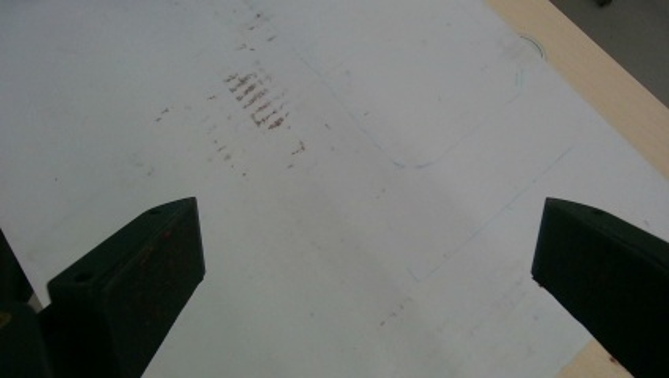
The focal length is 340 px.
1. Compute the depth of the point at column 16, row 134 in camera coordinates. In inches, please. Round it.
12 inches
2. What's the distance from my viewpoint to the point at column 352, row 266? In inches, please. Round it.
11 inches
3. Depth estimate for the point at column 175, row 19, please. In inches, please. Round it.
14 inches
